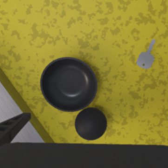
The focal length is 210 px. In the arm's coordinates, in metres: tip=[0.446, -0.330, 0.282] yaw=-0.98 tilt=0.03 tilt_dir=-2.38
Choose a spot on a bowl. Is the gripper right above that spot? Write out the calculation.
Bowl: pixel (68, 84)
Going straight down, the gripper lands at: (103, 65)
Error right in the picture ≈ -0.059 m
Error up in the picture ≈ -0.033 m
Picture right, in the arm's axes = (cos(yaw), sin(yaw)) = (cos(-0.98), sin(-0.98)) = (0.557, -0.830)
Picture up, in the arm's axes = (-sin(yaw), cos(yaw)) = (0.830, 0.557)
Move = error right × picture right + error up × picture up = -0.059 × (0.557, -0.830) + (-0.033) × (0.830, 0.557) = (-0.060, 0.031) m
Target = tip + move = (0.446, -0.330) + (-0.060, 0.031) = (0.386, -0.299) m
Distance to move = √((-0.060)² + 0.031²) = 0.068 m
Lined up (within 0.02 m)? 0.068 ≥ 0.02, so no
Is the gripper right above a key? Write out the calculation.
Key: pixel (146, 57)
Going straight down, the gripper lands at: (103, 65)
Error right in the picture ≈ 0.070 m
Error up in the picture ≈ 0.015 m
Picture right, in the arm's axes = (cos(yaw), sin(yaw)) = (cos(-0.98), sin(-0.98)) = (0.557, -0.830)
Picture up, in the arm's axes = (-sin(yaw), cos(yaw)) = (0.830, 0.557)
Move = error right × picture right + error up × picture up = 0.070 × (0.557, -0.830) + 0.015 × (0.830, 0.557) = (0.051, -0.050) m
Target = tip + move = (0.446, -0.330) + (0.051, -0.050) = (0.497, -0.380) m
Distance to move = √(0.051² + (-0.050)²) = 0.071 m
Lined up (within 0.02 m)? 0.071 ≥ 0.02, so no
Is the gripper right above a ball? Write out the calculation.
Ball: pixel (90, 123)
Going straight down, the gripper lands at: (103, 65)
Error right in the picture ≈ -0.019 m
Error up in the picture ≈ -0.081 m
Picture right, in the arm's axes = (cos(yaw), sin(yaw)) = (cos(-0.98), sin(-0.98)) = (0.557, -0.830)
Picture up, in the arm's axes = (-sin(yaw), cos(yaw)) = (0.830, 0.557)
Move = error right × picture right + error up × picture up = -0.019 × (0.557, -0.830) + (-0.081) × (0.830, 0.557) = (-0.078, -0.029) m
Target = tip + move = (0.446, -0.330) + (-0.078, -0.029) = (0.368, -0.359) m
Distance to move = √((-0.078)² + (-0.029)²) = 0.083 m
Lined up (within 0.02 m)? 0.083 ≥ 0.02, so no
